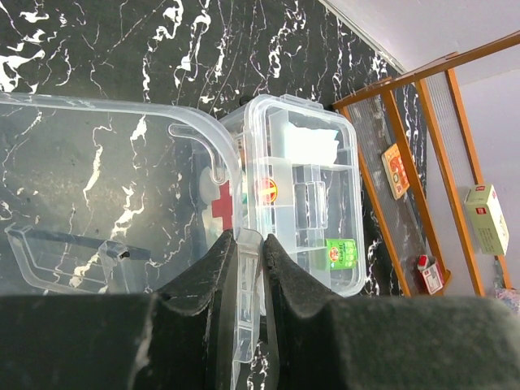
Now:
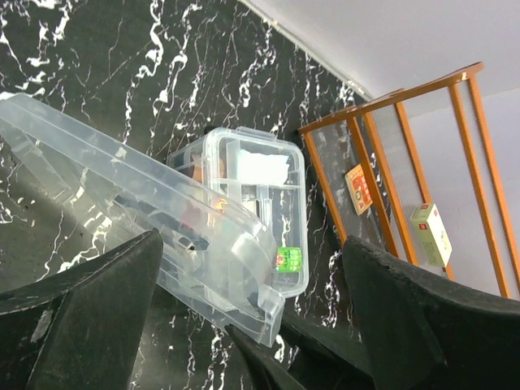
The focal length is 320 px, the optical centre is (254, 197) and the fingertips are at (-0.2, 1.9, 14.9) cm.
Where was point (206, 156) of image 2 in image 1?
[250, 129]
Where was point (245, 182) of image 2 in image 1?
[293, 162]
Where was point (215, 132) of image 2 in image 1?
[258, 101]
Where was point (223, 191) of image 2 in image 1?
[269, 173]
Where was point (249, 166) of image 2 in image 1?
[296, 143]
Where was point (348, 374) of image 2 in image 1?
out of view
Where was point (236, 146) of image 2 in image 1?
[282, 118]
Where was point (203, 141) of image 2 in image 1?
[244, 112]
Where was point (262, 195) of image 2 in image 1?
[313, 177]
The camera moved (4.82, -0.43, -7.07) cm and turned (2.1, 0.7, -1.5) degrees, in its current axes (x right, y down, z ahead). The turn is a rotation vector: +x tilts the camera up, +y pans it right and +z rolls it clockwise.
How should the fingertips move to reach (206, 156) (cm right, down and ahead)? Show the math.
Same point in image 1: (250, 129)
Lens distortion: small
Corrected for the turn = (250, 129) rotated by (-2.1, -0.7, 1.5) degrees = (248, 141)
Shift in x = 248 - 206 = 42 px
Pixels from centre = 248 - 254 = -6 px
Depth = (focal length * move right - pixels from centre * move ahead) / shift = (320 * 4.82 - (-6) * (-7.07)) / 42 = (1542.4 - 42.42) / 42 = 1499.98 / 42 = 35.7 cm
Right of the camera = (x - centre x) * depth / focal length = (206 - 254) * 35.7 / 320 = -5.4 cm
Down from the camera = (y - centre y) * depth / focal length = (156 - 197) * 35.7 / 320 = -4.6 cm
Offset = (right, down, depth) - fingertips = (-5.4, -4.6, 35.7) - (-0.2, 1.9, 14.9) = (-5.2, -6.5, 20.8) cm
Between the fingers? no
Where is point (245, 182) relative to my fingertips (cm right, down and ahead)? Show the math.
Same point in image 1: (293, 162)
Lens distortion: small
Corrected for the turn = (293, 162) rotated by (-2.1, -0.7, 1.5) degrees = (290, 175)
Shift in x = 290 - 245 = 45 px
Pixels from centre = 290 - 254 = 36 px
Depth = (focal length * move right - pixels from centre * move ahead) / shift = (320 * 4.82 - 36 * (-7.07)) / 45 = (1542.4 - (-254.52)) / 45 = 1796.92 / 45 = 39.9 cm
Right of the camera = (x - centre x) * depth / focal length = (245 - 254) * 39.9 / 320 = -1.1 cm
Down from the camera = (y - centre y) * depth / focal length = (182 - 197) * 39.9 / 320 = -1.9 cm
Offset = (right, down, depth) - fingertips = (-1.1, -1.9, 39.9) - (-0.2, 1.9, 14.9) = (-0.9, -3.8, 25.0) cm
Between the fingers? no
